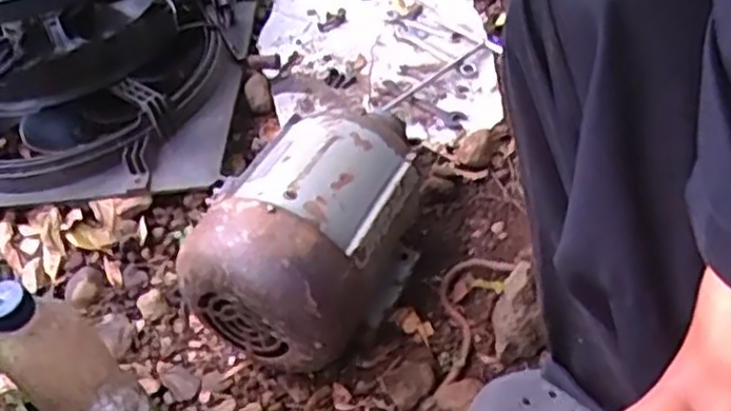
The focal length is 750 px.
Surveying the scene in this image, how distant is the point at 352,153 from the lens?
2.246ft

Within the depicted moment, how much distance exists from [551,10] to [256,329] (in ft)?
1.377

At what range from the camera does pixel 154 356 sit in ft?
2.434

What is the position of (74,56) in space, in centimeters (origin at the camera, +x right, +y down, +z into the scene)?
(-33.5, -17.2, 86.4)

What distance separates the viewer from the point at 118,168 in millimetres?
857

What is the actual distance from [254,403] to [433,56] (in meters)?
0.532

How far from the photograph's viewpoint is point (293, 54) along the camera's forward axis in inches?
40.97

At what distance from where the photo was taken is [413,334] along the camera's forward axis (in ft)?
2.392

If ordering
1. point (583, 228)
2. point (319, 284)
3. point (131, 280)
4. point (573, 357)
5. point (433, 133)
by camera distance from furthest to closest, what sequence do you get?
point (433, 133) → point (131, 280) → point (319, 284) → point (573, 357) → point (583, 228)

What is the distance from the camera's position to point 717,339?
0.994 feet

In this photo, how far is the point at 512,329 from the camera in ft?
2.252

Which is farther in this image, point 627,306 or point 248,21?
point 248,21

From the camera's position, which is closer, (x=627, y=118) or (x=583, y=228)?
(x=627, y=118)

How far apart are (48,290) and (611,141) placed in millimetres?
672

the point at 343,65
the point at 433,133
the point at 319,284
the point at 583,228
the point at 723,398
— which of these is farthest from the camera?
the point at 343,65

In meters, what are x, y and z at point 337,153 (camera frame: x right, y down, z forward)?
(-0.025, -0.047, 0.683)

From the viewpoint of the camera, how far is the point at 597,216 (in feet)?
1.118

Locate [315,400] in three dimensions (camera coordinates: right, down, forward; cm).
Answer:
(-4.6, 18.1, 69.5)

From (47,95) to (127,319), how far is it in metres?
0.313

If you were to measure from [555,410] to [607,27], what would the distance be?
38.2 centimetres

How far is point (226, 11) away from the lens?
3.491 ft

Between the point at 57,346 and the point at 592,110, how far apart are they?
1.336 feet
